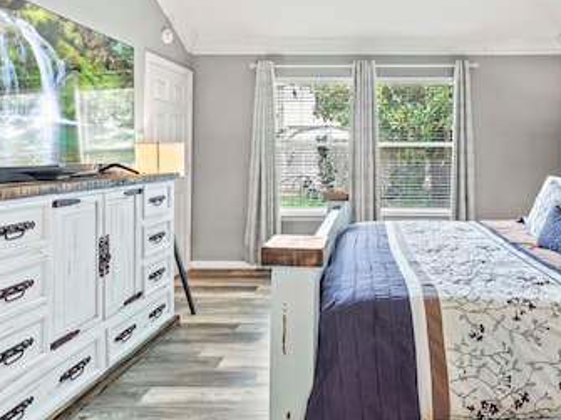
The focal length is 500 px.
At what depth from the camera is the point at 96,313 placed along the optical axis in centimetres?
276

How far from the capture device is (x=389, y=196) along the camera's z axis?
5.11 meters

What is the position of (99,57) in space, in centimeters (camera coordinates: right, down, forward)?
(-105, -92, 313)

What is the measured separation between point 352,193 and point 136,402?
2861mm

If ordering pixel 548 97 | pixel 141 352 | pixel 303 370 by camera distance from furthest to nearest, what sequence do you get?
pixel 548 97
pixel 141 352
pixel 303 370

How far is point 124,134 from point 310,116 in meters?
2.19

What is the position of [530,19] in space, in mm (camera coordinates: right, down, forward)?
(2318, -1774, 4239)

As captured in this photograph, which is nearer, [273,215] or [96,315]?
[96,315]

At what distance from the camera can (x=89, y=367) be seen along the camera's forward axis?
274 cm

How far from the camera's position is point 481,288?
1.69m

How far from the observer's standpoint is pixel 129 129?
3.58 meters

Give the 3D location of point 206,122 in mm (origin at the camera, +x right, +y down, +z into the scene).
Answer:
(-716, -904, 5257)

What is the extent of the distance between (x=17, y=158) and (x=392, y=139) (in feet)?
11.4

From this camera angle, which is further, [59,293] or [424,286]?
[59,293]

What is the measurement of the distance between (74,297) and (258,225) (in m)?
2.69

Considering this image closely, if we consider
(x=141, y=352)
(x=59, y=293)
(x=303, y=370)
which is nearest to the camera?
(x=303, y=370)

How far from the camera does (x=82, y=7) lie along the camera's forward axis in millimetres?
3333

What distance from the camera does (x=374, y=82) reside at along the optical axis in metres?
4.81

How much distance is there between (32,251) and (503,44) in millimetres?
4297

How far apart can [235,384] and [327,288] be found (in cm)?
116

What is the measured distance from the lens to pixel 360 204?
491 centimetres

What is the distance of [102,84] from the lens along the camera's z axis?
3202 millimetres

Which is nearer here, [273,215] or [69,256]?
[69,256]
